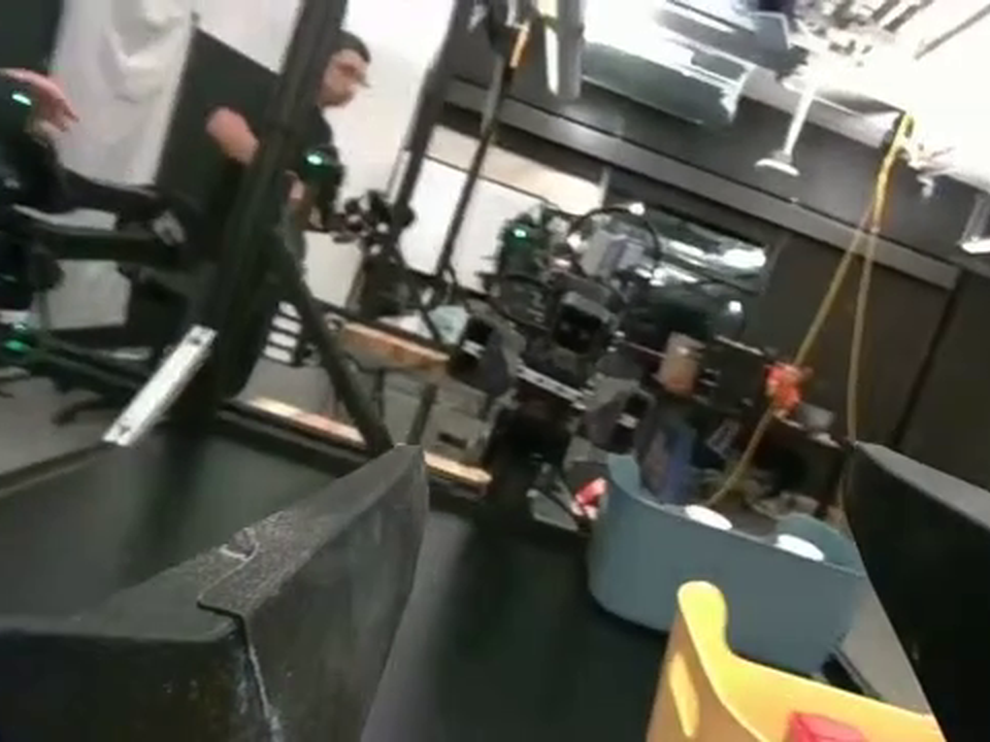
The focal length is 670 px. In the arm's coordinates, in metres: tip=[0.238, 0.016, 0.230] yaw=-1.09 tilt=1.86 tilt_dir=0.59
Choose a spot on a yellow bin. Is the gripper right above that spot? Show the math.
Yellow bin: pixel (727, 699)
Spot straight below the gripper: below the image
Offset right in the image ≈ 0.099 m
Offset up in the image ≈ 0.183 m
Image right, in the arm's axes = (cos(yaw), sin(yaw)) = (cos(-1.09), sin(-1.09)) = (0.462, -0.887)
Image up, in the arm's axes = (-sin(yaw), cos(yaw)) = (0.887, 0.462)
Move = offset right · image right + offset up · image up = 0.099 · (0.462, -0.887) + 0.183 · (0.887, 0.462) = (0.208, -0.003) m
Target = tip + move = (0.238, 0.016) + (0.208, -0.003) = (0.446, 0.013) m
Distance to move = √(0.208² + (-0.003)²) = 0.208 m
Lined up (within 0.02 m)? 0.208 ≥ 0.02, so no
